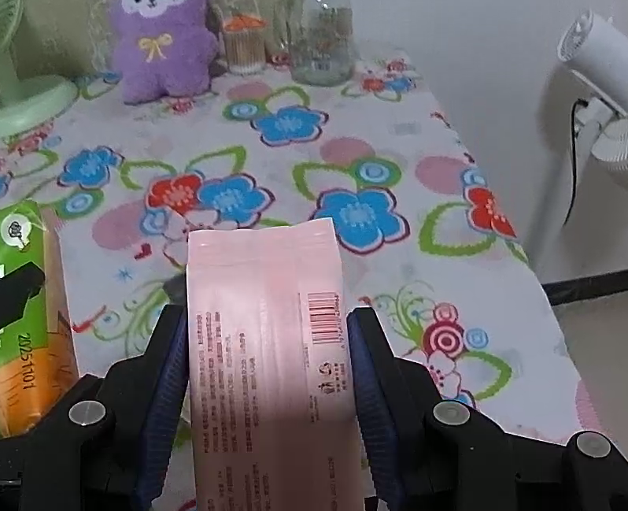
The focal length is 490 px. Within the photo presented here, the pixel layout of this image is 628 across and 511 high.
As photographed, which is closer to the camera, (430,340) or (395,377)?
(395,377)

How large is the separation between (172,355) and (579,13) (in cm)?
86.1

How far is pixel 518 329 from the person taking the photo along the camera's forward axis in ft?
0.995

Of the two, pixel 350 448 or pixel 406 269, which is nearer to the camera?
pixel 350 448

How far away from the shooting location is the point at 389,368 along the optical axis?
9.6 cm

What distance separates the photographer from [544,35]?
0.693 metres

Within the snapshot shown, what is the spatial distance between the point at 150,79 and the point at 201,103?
74mm

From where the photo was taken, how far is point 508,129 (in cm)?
81.4

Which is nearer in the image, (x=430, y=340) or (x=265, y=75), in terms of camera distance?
(x=430, y=340)

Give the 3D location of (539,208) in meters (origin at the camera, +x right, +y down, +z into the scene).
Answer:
(0.482, -0.089, 0.953)

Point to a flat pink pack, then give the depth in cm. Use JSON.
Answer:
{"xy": [271, 400], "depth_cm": 10.7}

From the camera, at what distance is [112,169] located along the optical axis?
0.458 metres

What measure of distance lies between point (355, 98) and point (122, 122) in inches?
11.20

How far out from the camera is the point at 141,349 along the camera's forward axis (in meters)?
0.302

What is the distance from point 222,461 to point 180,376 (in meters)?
0.022

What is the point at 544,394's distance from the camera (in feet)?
0.871

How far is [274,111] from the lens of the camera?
0.535 meters

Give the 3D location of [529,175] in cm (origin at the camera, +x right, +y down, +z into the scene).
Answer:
(43.1, -14.7, 89.1)
